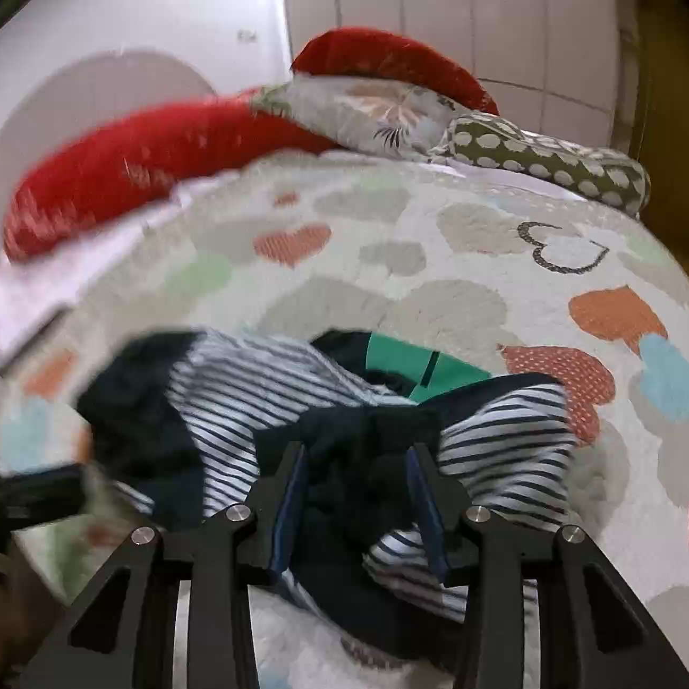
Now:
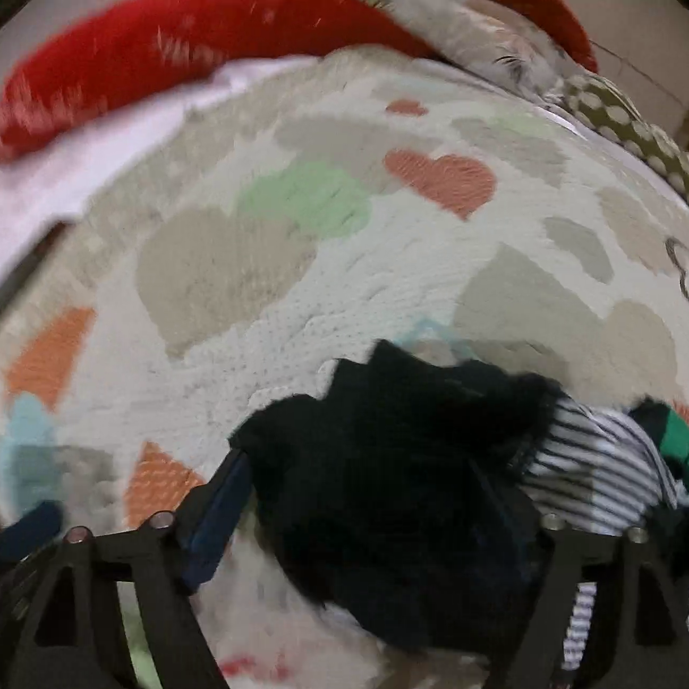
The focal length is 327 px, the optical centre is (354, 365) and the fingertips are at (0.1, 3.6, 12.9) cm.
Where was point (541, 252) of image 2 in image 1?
[349, 270]
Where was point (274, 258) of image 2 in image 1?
[173, 312]
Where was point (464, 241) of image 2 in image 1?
[287, 280]
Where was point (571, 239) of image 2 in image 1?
[387, 254]
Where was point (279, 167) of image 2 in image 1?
[190, 261]
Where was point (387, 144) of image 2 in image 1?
[261, 230]
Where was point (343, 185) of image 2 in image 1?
[221, 264]
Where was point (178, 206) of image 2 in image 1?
[131, 292]
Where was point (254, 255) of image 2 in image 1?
[164, 313]
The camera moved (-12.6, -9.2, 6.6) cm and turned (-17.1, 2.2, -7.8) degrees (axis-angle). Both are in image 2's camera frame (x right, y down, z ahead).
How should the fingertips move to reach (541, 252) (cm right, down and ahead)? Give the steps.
Same point in image 1: (349, 270)
Lens distortion: too large to triangulate
Depth ≈ 18.8 cm
Right of the camera ≈ 12.8 cm
Down from the camera ≈ -7.8 cm
From the fingertips = (right, down, depth) − fingertips = (12.8, -7.8, 18.8) − (0.1, 3.6, 12.9) = (12.7, -11.4, 5.9) cm
Would the fingertips close on that exact spot? no
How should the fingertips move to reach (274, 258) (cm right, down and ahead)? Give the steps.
Same point in image 1: (173, 312)
Lens distortion: too large to triangulate
Depth ≈ 17.8 cm
Right of the camera ≈ -4.6 cm
Down from the camera ≈ -6.2 cm
From the fingertips = (right, down, depth) − fingertips = (-4.6, -6.2, 17.8) − (0.1, 3.6, 12.9) = (-4.7, -9.8, 4.9) cm
Would the fingertips close on that exact spot? no
